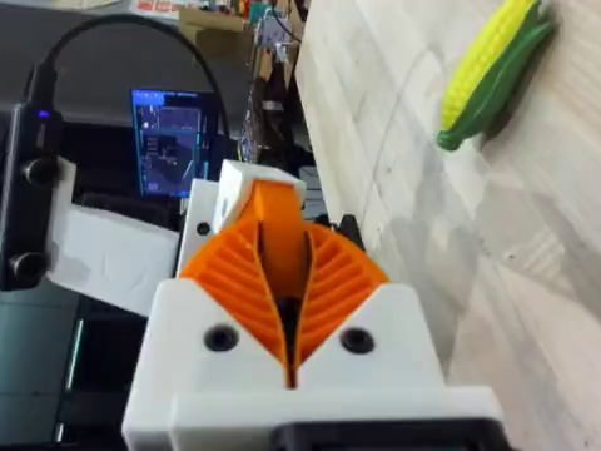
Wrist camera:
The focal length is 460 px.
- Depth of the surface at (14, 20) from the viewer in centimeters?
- 249 centimetres.
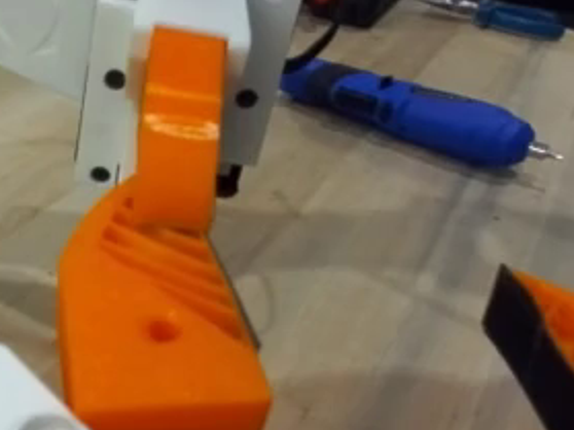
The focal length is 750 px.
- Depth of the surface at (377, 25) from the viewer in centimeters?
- 87 centimetres.
